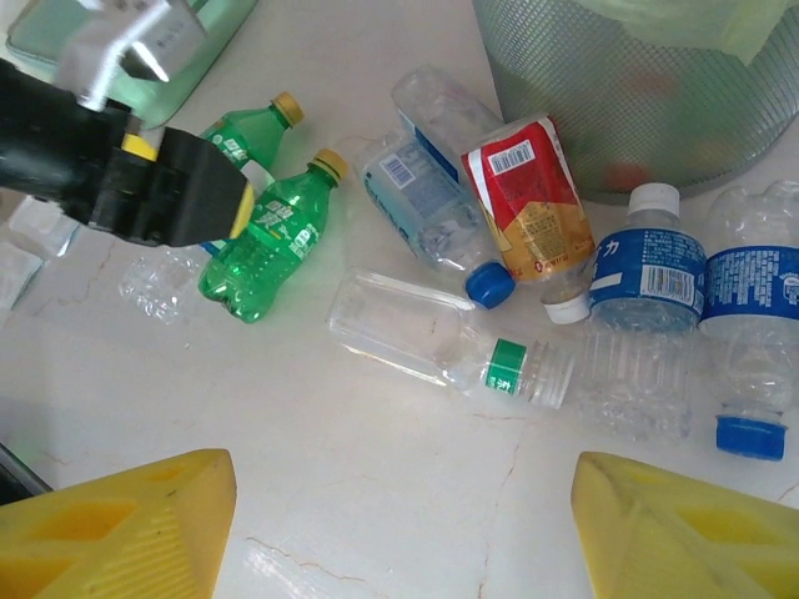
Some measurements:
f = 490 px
Q1. So, is the red-labelled bottle seen at (532,206) currently left of my fingers? Write 1 for yes and 0 for no.
A1. 0

Q2. Relative to where the red-labelled bottle seen at (532,206) is, is the pale green liner seen at (684,23) farther from the lens or closer to it?
A2. closer

Q3. Seen from the wrist camera, is moving the pale green liner seen at (684,23) toward the red-labelled bottle seen at (532,206) a move to the right or to the left?
A3. left

Q4. I need the gripper to get closer to the pale green liner seen at (684,23). In the image, should it go down or up?
A4. up

Q5. In the picture, does the path from the red-labelled bottle seen at (532,206) to the pale green liner seen at (684,23) go down or up?
A5. up

